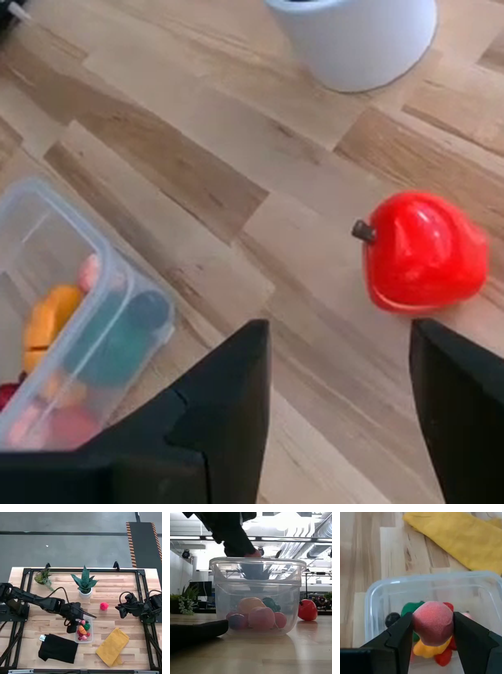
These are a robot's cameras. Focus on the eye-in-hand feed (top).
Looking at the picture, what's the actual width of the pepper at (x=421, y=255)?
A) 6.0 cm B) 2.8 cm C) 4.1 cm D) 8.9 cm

A

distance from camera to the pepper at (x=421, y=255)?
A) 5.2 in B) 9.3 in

B

